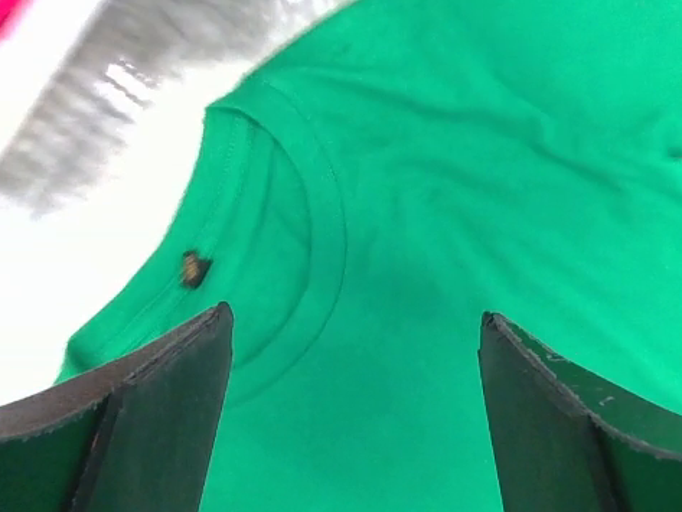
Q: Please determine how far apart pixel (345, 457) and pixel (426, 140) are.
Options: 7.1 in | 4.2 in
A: 7.1 in
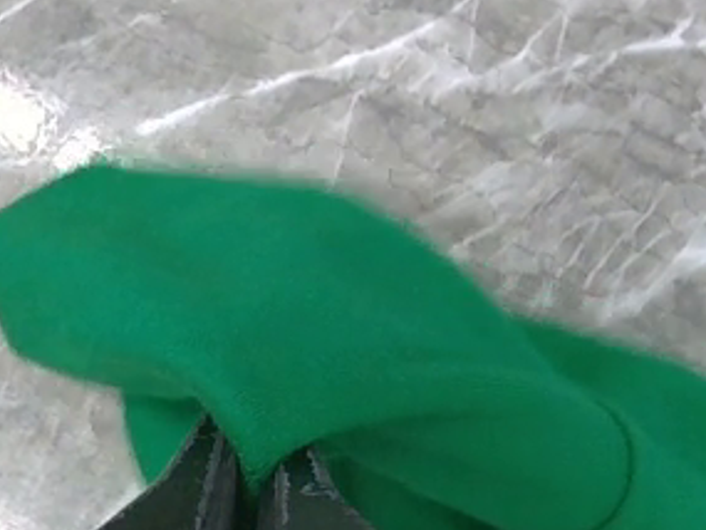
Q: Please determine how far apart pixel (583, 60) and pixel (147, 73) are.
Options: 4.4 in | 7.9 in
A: 4.4 in
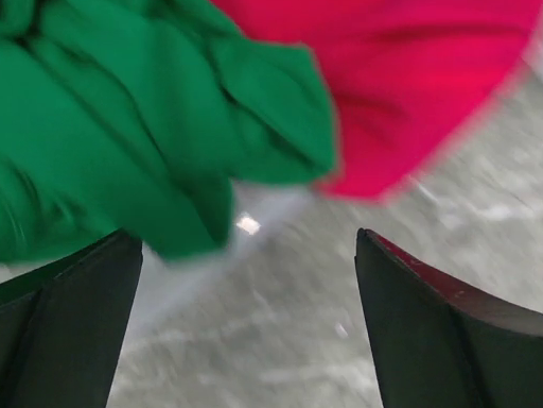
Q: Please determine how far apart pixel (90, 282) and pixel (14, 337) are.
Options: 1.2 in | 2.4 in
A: 1.2 in
